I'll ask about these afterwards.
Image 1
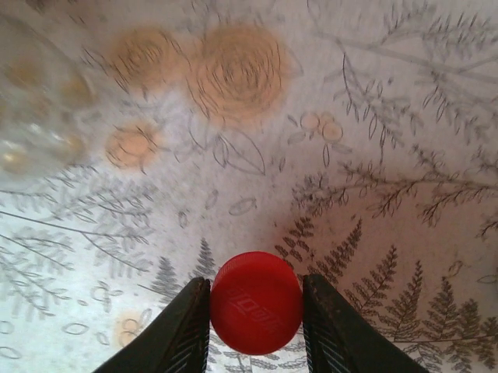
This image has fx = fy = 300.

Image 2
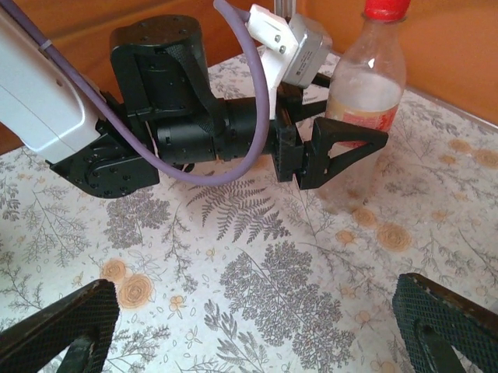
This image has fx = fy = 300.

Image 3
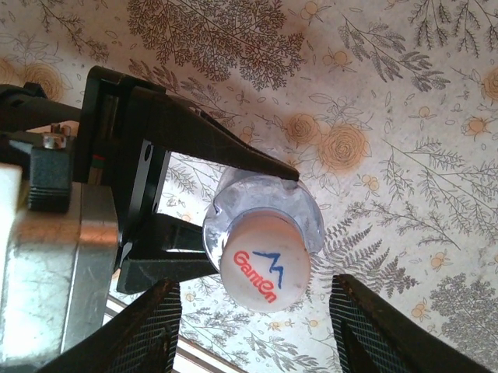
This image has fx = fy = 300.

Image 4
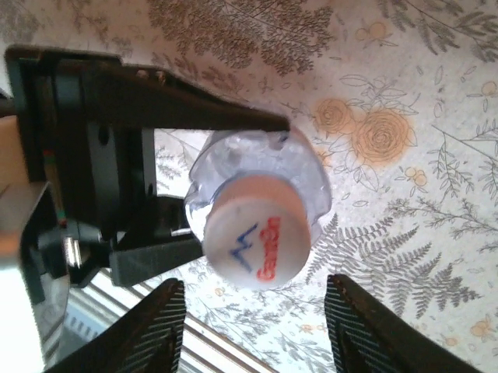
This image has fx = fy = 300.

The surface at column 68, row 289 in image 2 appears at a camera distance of 35 cm.
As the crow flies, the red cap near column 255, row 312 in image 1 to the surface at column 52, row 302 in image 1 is 10 cm.
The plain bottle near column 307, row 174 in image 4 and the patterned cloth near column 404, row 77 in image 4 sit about 17 cm from each other.
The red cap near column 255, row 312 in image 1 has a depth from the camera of 9 cm.
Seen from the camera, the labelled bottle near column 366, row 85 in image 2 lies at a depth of 25 cm.
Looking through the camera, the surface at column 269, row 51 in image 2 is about 25 cm away.
